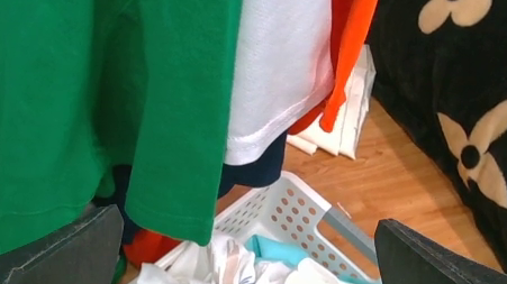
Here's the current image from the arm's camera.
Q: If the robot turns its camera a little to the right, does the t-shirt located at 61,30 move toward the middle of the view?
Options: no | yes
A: no
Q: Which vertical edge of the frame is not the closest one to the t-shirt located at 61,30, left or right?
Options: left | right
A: right
